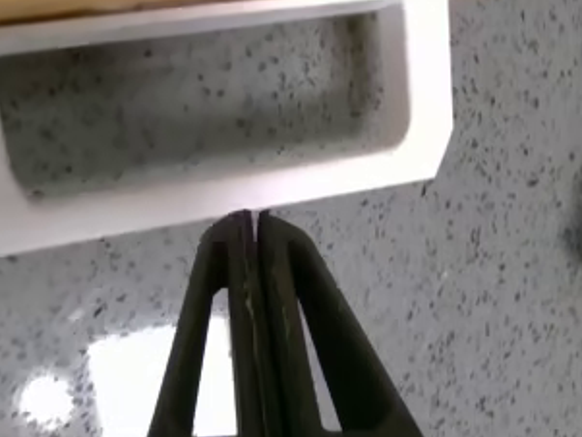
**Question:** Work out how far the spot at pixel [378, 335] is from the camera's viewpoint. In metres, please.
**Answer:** Its depth is about 0.251 meters.

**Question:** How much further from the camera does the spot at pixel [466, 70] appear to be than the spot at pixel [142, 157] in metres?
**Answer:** Looks like 0.043 meters.

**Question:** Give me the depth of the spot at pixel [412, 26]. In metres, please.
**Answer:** 0.189 meters from the camera.

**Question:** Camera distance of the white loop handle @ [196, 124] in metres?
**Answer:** Estimated at 0.213 meters.

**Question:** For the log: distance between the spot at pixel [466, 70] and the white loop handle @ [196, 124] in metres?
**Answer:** 0.107 meters or so.

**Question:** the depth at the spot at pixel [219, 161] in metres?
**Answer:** 0.218 meters.

